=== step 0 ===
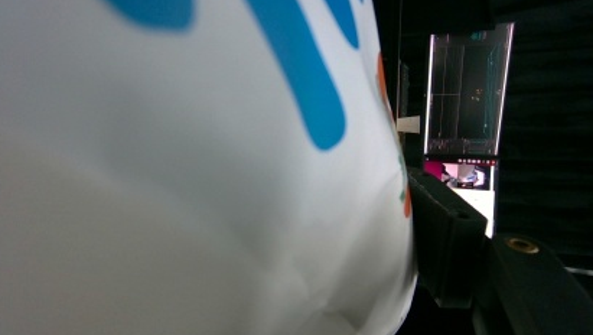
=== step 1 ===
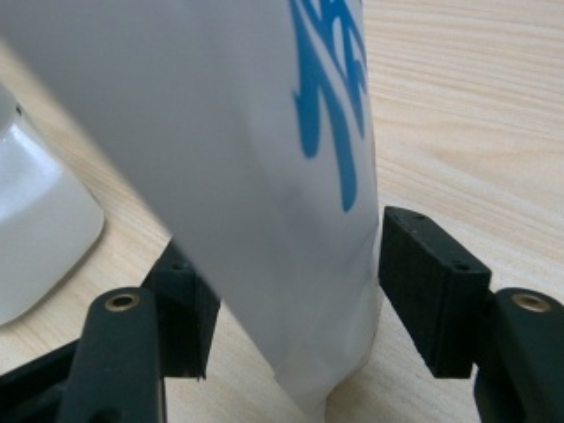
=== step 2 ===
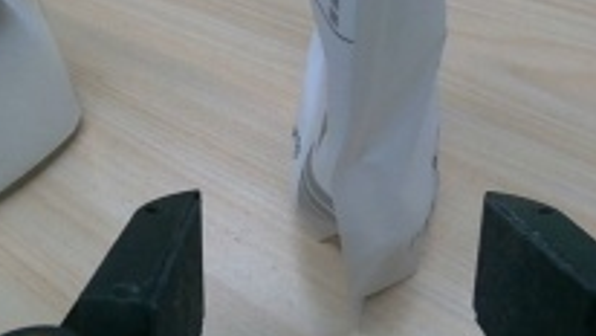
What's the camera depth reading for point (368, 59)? about 11 cm
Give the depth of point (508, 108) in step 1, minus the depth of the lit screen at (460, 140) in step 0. -157 cm
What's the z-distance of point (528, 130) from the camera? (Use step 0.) about 204 cm
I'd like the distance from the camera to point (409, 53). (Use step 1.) about 23 cm
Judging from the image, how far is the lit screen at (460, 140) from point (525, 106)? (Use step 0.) about 66 cm
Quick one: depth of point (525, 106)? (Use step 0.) about 202 cm
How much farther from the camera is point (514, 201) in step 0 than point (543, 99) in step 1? 197 cm
